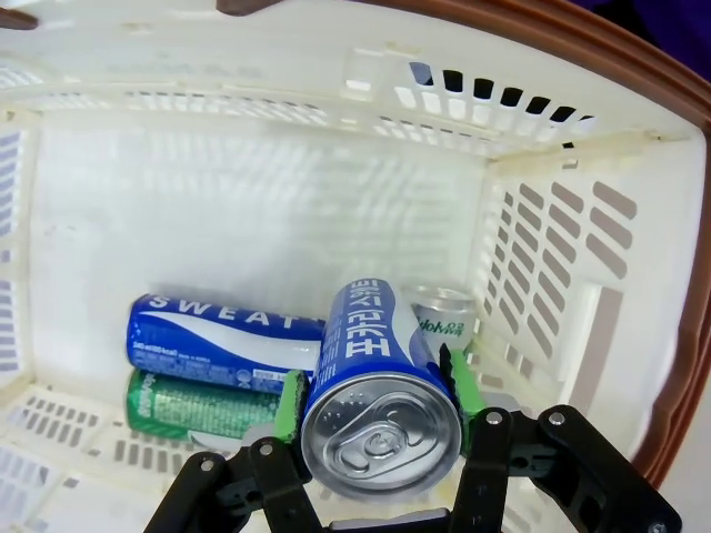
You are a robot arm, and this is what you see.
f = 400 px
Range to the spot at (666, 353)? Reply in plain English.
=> The depth is 9.9 cm.
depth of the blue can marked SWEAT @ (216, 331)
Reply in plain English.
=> I'd estimate 23.4 cm.
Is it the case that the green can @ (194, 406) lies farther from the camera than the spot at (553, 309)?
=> Yep.
